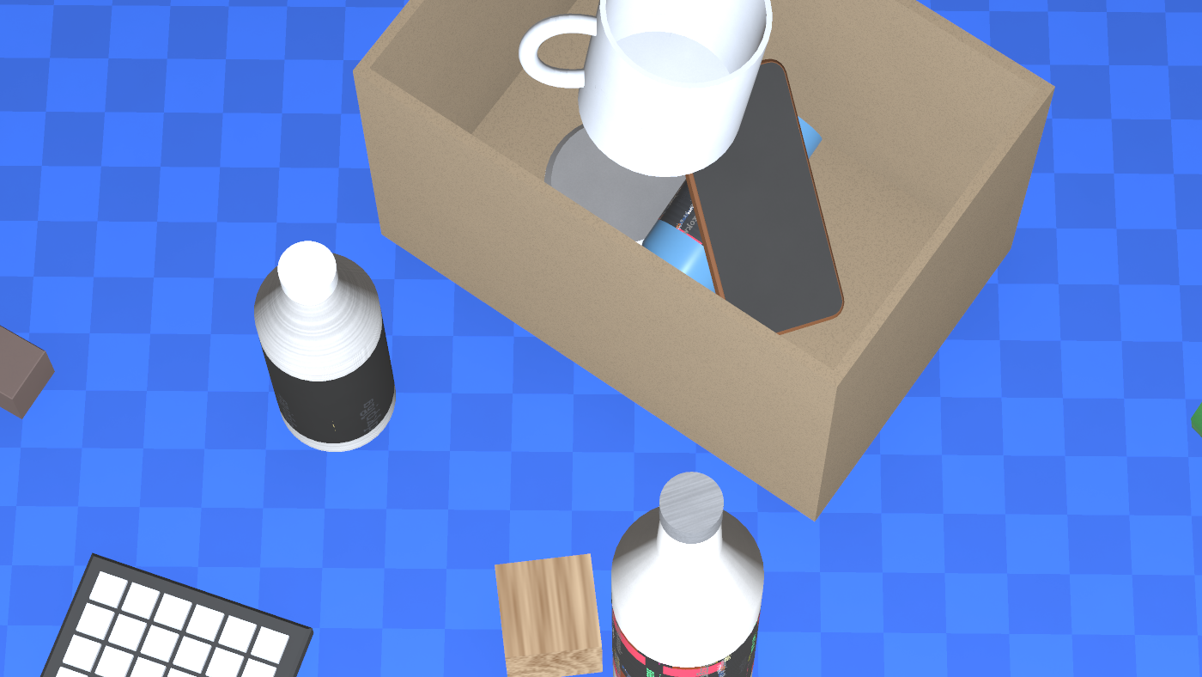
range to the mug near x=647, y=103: 1.75 metres
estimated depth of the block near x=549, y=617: 1.84 metres
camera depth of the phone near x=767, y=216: 1.86 metres
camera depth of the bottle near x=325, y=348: 1.79 metres
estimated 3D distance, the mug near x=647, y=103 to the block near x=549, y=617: 0.29 metres
